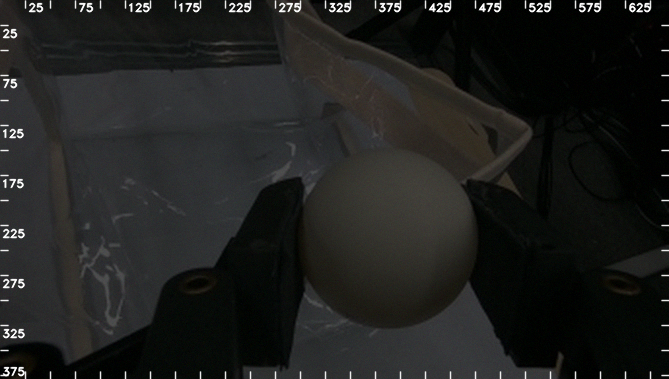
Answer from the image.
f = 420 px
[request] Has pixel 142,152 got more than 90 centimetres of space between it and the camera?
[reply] No
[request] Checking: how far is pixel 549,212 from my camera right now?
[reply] 129.8 centimetres
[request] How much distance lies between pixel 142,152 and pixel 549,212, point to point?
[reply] 126.3 centimetres
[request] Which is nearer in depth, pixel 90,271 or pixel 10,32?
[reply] Pixel 10,32
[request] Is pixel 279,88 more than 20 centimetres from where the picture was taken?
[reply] Yes
